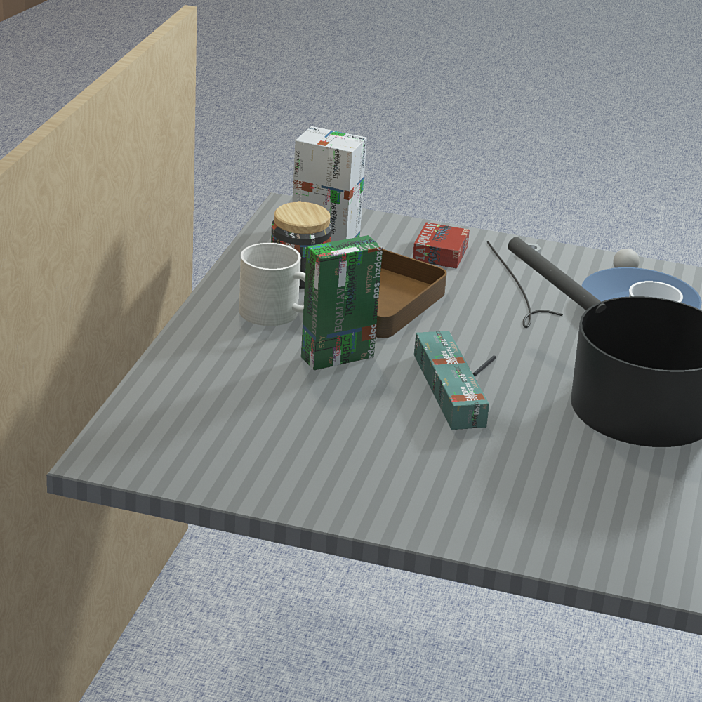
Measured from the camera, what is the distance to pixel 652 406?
2158 millimetres

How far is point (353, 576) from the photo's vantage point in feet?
10.150

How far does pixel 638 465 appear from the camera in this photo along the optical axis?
214.9 centimetres

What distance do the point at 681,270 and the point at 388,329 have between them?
0.530 metres

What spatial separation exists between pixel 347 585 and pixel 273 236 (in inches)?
32.88

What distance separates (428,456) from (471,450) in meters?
0.059

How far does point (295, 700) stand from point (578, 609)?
570 mm

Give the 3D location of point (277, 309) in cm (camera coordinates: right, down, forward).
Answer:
(-10.3, -5.8, 239.4)

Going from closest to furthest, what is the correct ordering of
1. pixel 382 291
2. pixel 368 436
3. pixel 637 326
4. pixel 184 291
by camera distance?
1. pixel 368 436
2. pixel 637 326
3. pixel 382 291
4. pixel 184 291

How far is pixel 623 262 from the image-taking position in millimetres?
2590

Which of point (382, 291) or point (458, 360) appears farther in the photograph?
point (382, 291)

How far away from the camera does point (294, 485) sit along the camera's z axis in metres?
2.064

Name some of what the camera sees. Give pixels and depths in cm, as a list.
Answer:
- box (340, 302): 227.1 cm

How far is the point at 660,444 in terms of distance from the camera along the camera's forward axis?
218.7cm

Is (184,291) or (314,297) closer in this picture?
(314,297)

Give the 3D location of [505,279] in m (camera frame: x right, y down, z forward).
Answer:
(0.234, -0.109, 2.576)

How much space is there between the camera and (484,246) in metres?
2.670

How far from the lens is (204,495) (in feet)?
6.672
